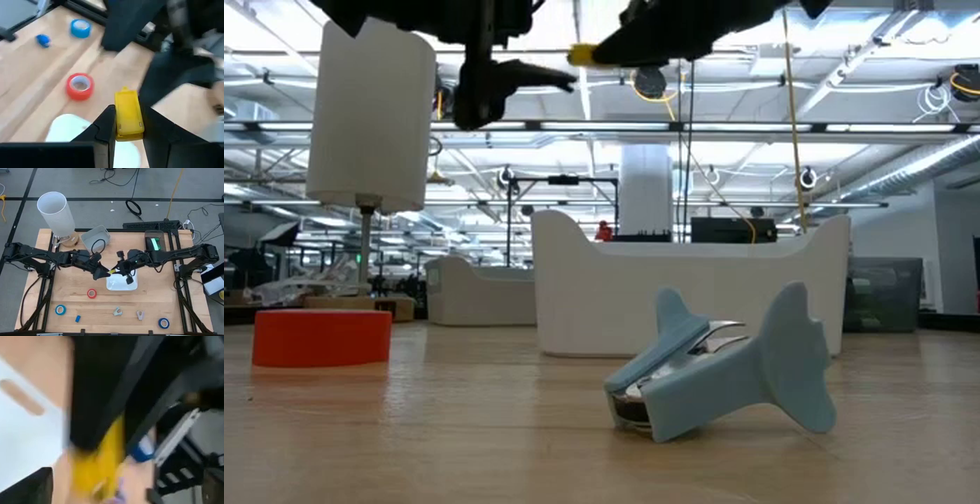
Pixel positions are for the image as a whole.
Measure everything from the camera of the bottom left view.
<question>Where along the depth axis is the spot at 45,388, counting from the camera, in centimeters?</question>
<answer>Roughly 44.0 cm.</answer>
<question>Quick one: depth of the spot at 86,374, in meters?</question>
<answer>About 0.111 m.</answer>
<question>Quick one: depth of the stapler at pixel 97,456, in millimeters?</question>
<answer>Somewhere near 111 mm.</answer>
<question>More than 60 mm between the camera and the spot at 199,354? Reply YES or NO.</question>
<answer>YES</answer>
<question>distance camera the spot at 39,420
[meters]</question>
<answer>The spot at 39,420 sits about 0.326 m away.</answer>
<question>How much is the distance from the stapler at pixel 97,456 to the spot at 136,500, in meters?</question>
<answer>Around 0.411 m.</answer>
